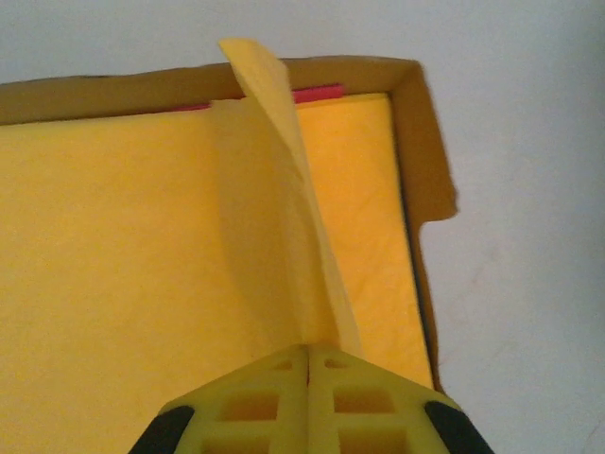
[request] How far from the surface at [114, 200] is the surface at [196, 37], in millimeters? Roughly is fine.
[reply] About 91 millimetres
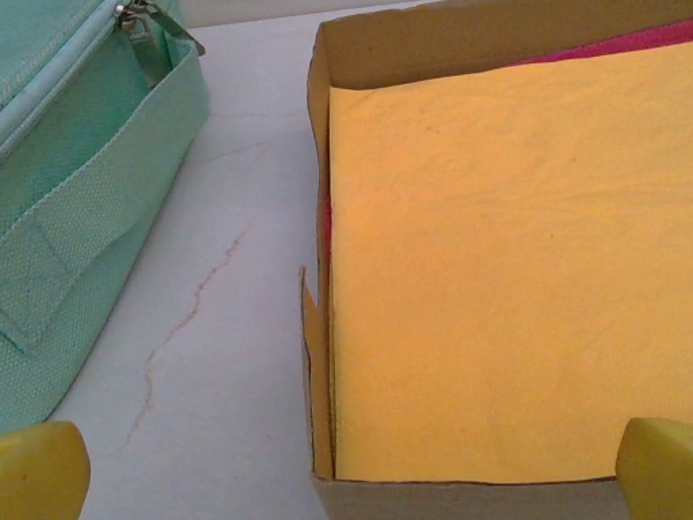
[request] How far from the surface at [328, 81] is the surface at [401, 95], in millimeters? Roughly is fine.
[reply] About 35 millimetres
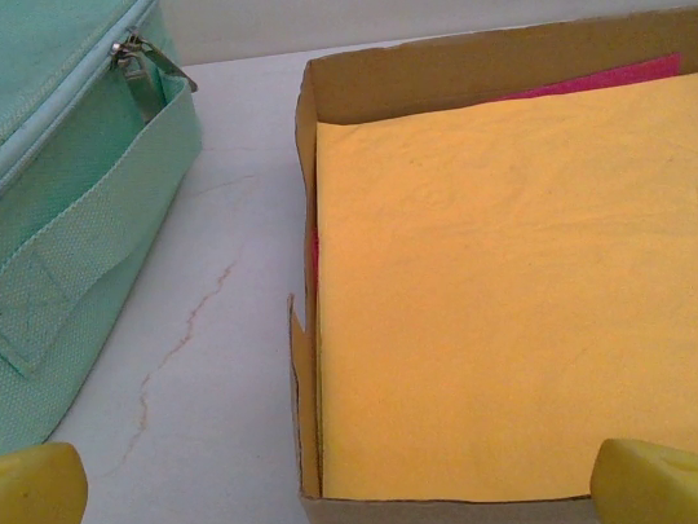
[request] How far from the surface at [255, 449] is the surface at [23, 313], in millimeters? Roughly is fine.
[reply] About 88 millimetres
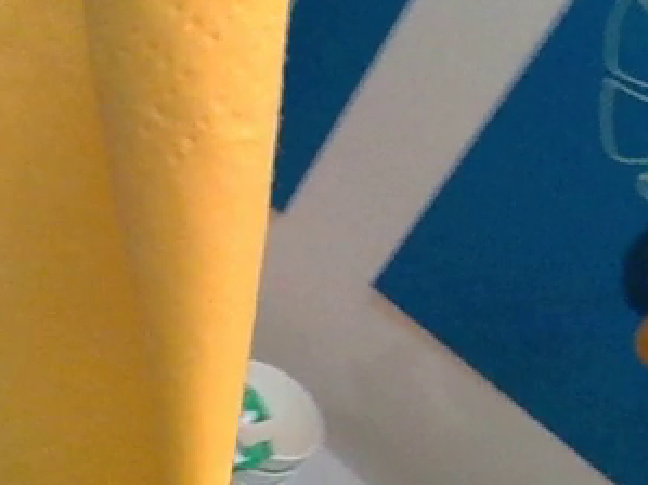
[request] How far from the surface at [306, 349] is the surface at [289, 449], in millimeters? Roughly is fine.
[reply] About 308 millimetres
